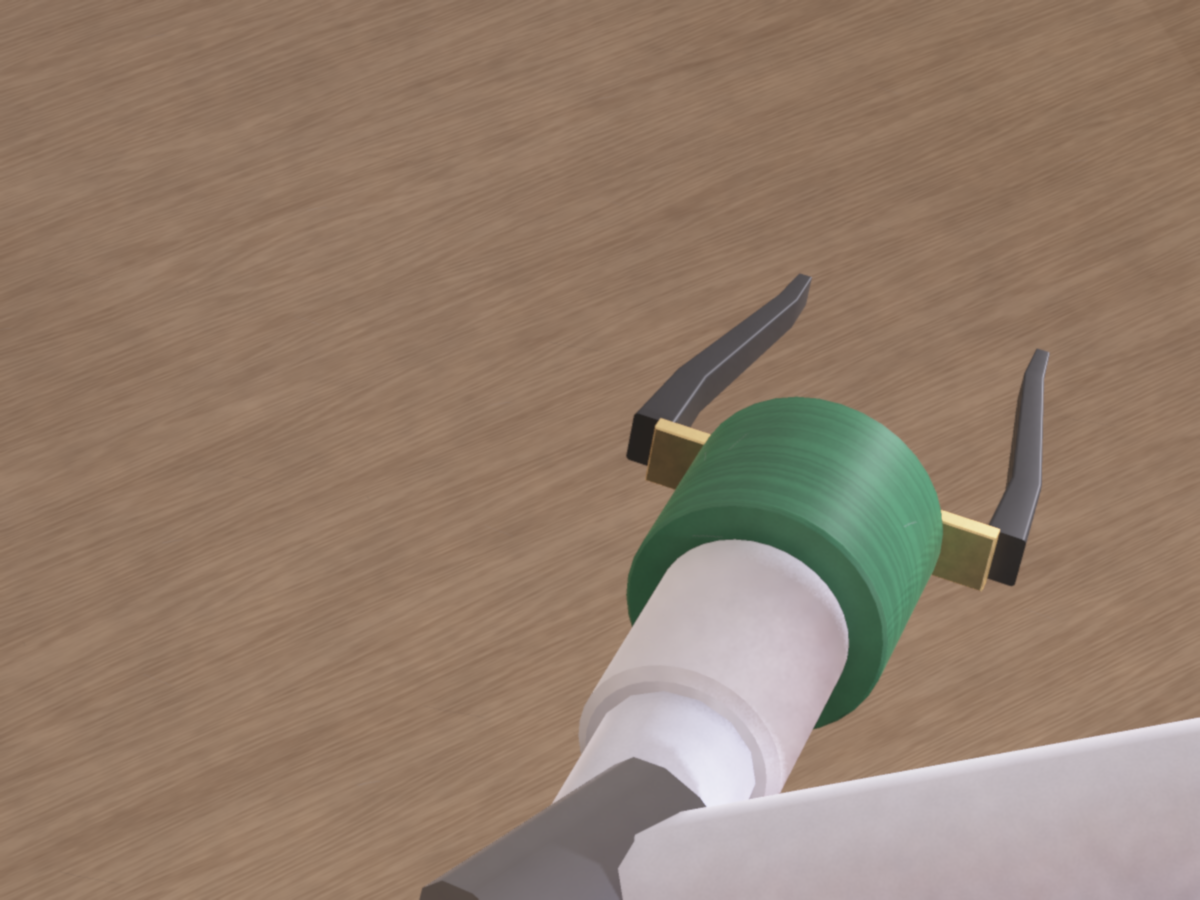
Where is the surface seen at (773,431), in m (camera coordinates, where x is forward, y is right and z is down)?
(1.010, 0.049, -0.005)

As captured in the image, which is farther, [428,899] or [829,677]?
[829,677]

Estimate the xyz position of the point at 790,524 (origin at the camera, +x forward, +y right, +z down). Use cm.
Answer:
(97.4, 5.2, 2.0)

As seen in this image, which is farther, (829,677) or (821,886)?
(829,677)

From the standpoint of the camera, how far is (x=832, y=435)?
3.308 ft

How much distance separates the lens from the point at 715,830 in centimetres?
85.6

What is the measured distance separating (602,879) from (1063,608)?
1.91 metres

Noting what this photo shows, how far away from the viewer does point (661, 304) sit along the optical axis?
299.3cm

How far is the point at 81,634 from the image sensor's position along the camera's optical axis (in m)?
2.70

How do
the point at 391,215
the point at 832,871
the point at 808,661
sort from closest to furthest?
1. the point at 832,871
2. the point at 808,661
3. the point at 391,215

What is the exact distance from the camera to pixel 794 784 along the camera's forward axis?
8.504ft

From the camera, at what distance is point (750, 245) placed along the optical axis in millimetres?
3052

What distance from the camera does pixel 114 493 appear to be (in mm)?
2813

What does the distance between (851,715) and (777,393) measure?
36.4 centimetres

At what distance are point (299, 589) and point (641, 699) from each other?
1.82m

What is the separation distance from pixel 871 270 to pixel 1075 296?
0.17 metres

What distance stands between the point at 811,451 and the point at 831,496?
1.9 cm

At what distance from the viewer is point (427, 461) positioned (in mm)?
2845

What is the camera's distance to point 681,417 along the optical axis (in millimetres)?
1062

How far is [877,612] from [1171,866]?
182 millimetres

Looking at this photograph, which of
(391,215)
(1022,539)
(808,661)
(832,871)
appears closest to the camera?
(832,871)

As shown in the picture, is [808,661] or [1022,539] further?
[1022,539]

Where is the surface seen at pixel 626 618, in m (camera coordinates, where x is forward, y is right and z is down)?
(2.716, 0.020, 0.129)
